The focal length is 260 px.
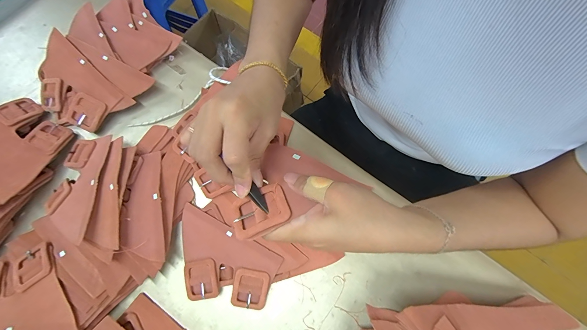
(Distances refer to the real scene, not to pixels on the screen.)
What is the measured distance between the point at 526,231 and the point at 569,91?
159 millimetres

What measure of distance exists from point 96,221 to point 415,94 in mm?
409

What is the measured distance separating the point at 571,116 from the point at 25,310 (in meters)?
0.574

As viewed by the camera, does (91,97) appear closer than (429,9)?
No

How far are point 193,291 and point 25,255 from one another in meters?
0.228

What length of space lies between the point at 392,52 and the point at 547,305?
1.241 feet

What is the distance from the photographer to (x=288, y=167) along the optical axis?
272 millimetres

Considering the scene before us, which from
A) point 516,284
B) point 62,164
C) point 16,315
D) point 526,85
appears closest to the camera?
point 526,85

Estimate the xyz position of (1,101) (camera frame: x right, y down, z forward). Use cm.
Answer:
(-48.1, -10.5, 43.1)

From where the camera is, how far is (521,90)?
0.181 metres

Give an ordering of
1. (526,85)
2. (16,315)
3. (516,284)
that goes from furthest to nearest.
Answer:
1. (516,284)
2. (16,315)
3. (526,85)

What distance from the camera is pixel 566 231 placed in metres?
0.259

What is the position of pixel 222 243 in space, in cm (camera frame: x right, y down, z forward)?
(-10.0, 11.0, 36.9)

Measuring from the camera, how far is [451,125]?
227 millimetres

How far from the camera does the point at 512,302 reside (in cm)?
35.2

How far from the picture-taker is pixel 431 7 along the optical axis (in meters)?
0.190

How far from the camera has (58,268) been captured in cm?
34.0

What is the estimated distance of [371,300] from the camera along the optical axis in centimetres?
36.2

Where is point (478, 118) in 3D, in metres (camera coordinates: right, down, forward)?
(0.147, -0.037, 0.209)

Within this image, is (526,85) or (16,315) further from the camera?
(16,315)

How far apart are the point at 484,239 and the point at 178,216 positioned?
1.235ft

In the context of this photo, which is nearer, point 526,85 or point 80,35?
point 526,85

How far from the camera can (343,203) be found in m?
0.212
